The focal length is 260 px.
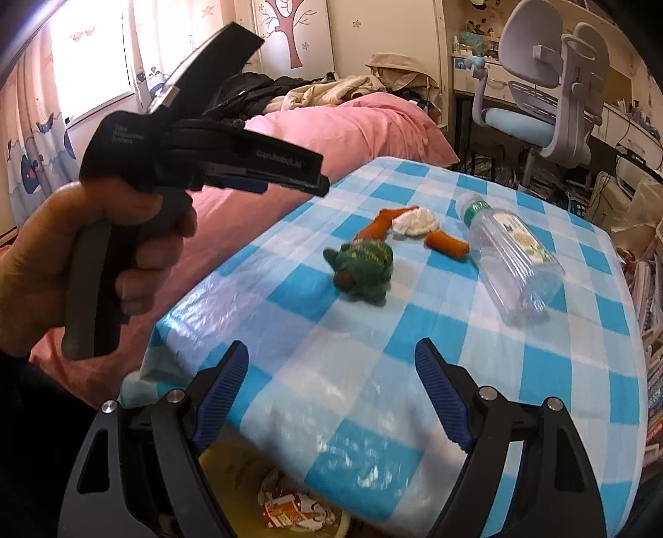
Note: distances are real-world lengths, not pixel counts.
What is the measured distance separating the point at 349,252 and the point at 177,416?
183 mm

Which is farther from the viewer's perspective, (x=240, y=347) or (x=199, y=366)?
(x=199, y=366)

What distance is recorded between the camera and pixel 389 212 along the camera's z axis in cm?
29.1

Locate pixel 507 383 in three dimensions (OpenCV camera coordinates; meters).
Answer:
(0.129, 0.076, 0.142)

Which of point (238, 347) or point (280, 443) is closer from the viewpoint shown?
point (238, 347)

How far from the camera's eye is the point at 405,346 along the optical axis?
180 mm

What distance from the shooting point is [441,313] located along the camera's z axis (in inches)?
7.80

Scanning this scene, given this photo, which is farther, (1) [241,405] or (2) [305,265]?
(2) [305,265]

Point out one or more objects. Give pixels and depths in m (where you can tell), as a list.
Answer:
- grey desk chair (571, 103)
- green knitted toy (365, 267): 0.210 m
- empty clear plastic bottle (512, 257)
- blue checked table (539, 373): 0.140 m
- pink quilt (352, 128): 0.503 m
- yellow bin (232, 488)

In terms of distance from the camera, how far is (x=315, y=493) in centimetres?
11.4

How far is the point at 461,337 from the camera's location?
0.586 feet

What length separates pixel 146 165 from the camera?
3.11 inches

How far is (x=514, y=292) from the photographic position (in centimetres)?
18.0

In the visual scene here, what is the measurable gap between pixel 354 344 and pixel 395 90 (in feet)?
3.824

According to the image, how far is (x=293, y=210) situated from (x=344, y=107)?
0.521m

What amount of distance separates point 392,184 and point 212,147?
0.333m

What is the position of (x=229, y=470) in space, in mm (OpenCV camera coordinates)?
(-166, 313, 305)

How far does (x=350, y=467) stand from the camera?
119 mm
